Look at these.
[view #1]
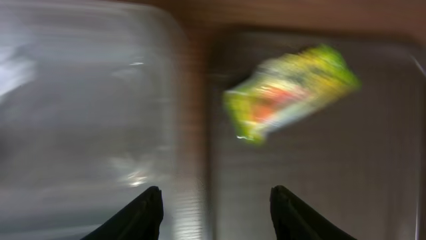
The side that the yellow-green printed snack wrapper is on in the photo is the right.
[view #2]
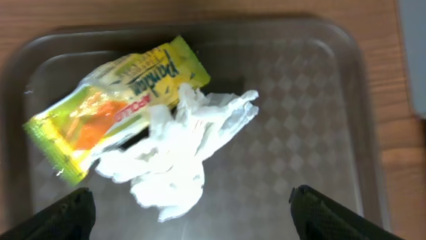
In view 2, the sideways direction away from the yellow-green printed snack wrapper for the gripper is right.
